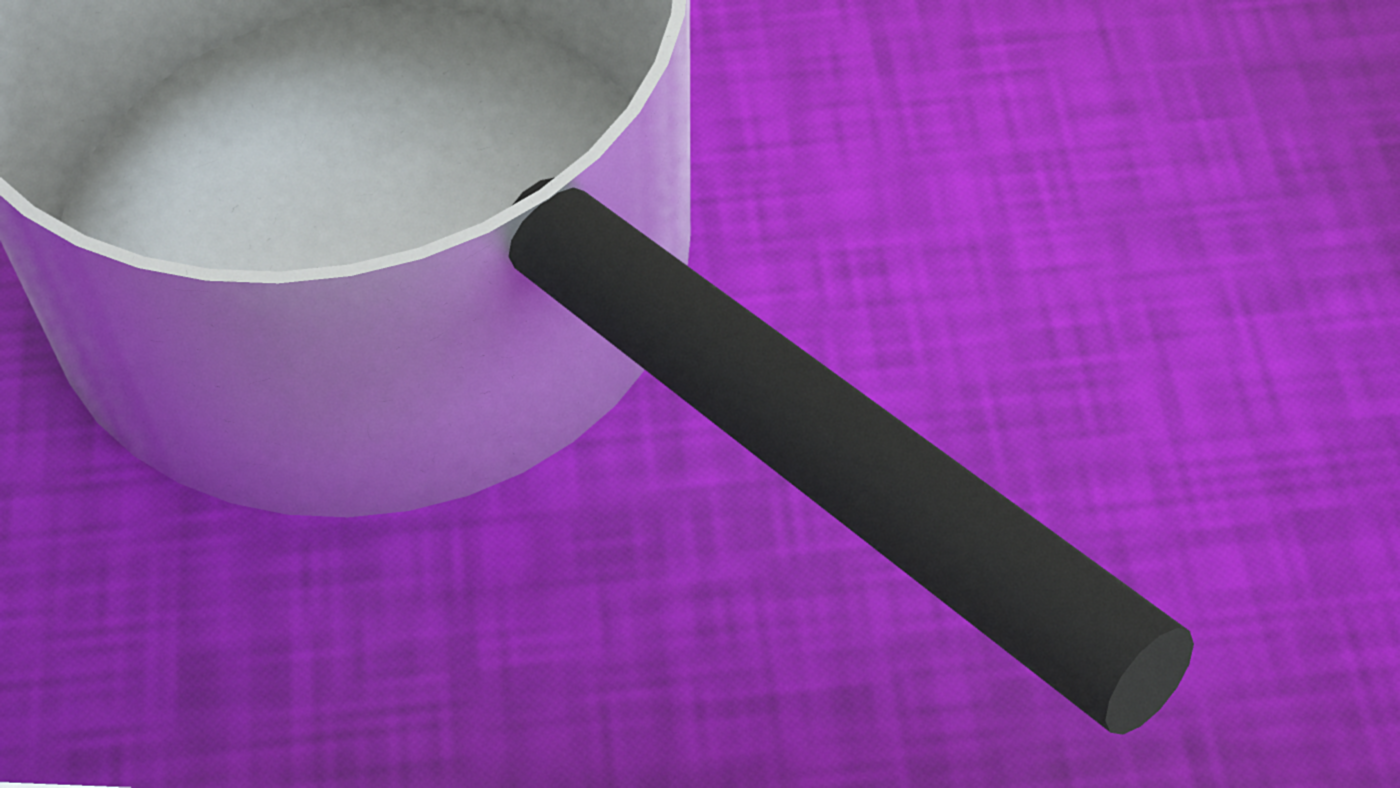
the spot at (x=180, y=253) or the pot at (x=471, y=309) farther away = spot at (x=180, y=253)
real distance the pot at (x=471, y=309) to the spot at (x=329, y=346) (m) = 0.031
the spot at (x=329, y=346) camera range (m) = 0.506
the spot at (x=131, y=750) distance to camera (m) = 0.532
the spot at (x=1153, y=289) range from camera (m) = 0.597
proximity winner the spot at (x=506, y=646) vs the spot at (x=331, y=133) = spot at (x=506, y=646)
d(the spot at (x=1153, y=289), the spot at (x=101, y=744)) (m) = 0.275
